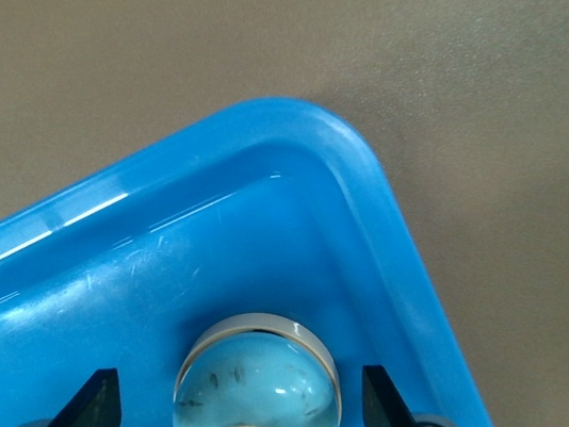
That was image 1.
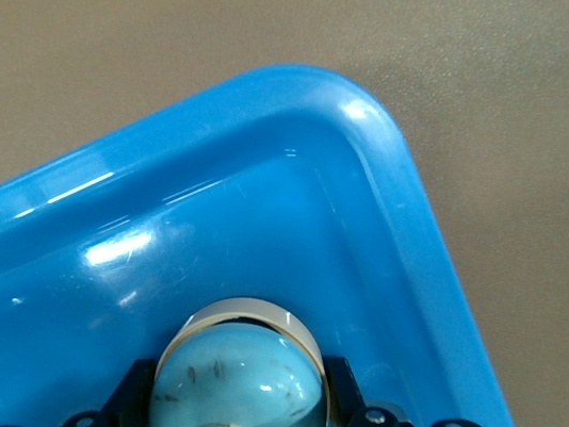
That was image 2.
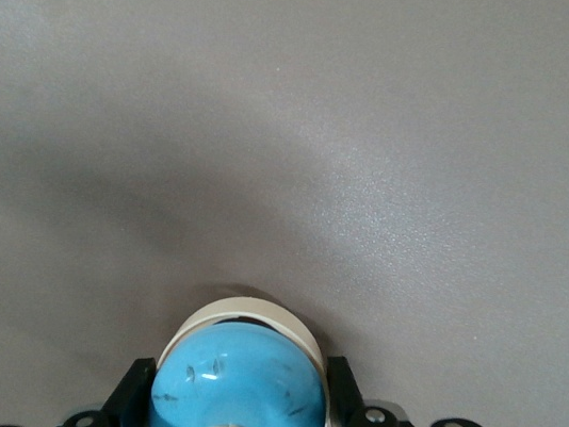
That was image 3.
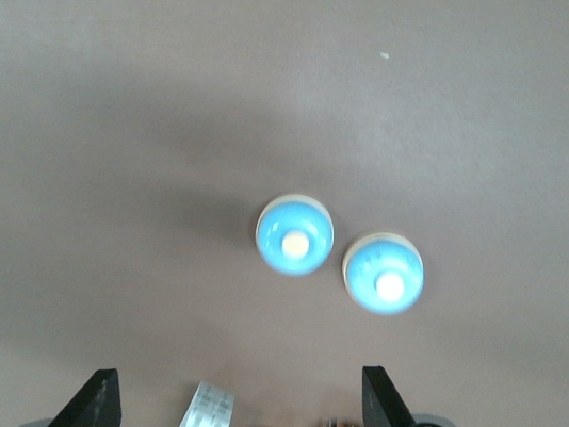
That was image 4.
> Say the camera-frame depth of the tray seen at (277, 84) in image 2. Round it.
~12 centimetres
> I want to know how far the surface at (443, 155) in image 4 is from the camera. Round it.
~33 centimetres
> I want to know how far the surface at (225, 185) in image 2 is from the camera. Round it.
~15 centimetres
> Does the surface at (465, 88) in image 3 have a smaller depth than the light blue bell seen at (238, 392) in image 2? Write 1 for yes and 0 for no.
0
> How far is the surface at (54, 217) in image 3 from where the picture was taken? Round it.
~15 centimetres
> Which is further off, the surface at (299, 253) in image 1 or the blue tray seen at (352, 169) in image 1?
the surface at (299, 253) in image 1
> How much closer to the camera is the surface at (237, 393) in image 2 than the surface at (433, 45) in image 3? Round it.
4 centimetres
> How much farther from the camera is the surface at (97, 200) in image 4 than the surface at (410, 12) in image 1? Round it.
20 centimetres
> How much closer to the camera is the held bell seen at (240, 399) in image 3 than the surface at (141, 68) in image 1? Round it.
4 centimetres
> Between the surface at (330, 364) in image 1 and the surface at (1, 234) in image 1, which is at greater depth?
the surface at (330, 364) in image 1
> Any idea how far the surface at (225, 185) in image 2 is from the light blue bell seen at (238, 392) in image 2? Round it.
~7 centimetres
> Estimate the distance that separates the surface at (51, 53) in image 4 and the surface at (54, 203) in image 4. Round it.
~12 centimetres
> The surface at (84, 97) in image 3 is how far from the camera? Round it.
~15 centimetres
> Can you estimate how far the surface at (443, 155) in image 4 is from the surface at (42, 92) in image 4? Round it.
~33 centimetres
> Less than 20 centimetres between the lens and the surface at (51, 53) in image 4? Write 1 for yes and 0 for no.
0
